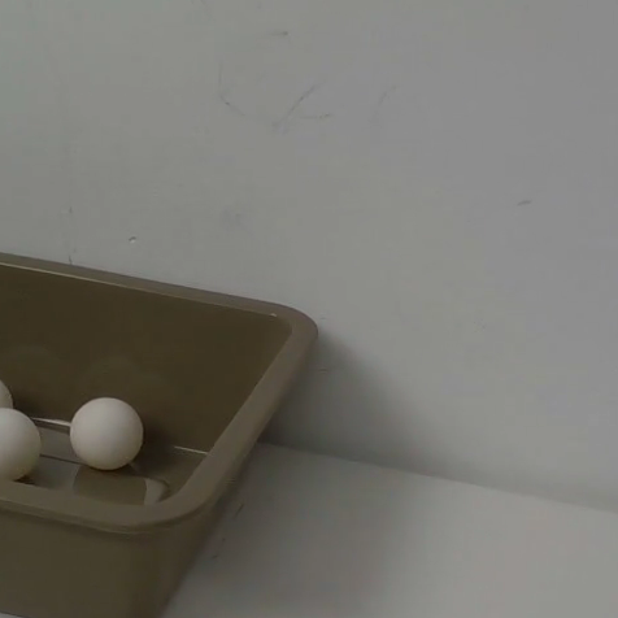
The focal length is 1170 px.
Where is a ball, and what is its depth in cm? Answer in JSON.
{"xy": [105, 426], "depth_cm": 64.6}
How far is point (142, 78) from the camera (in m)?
0.622
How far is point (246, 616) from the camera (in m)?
0.567
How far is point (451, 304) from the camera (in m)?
0.641
